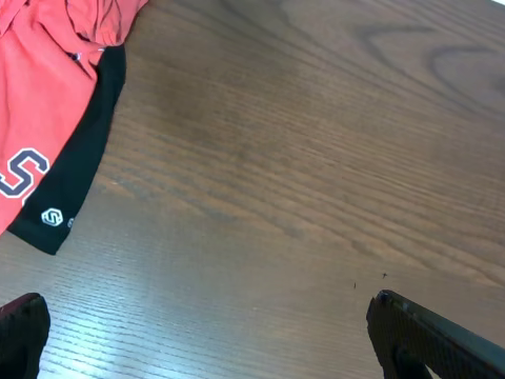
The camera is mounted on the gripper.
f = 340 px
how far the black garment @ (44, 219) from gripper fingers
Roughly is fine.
Around 0.27 m, I'd say.
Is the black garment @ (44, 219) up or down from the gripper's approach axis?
Shift down.
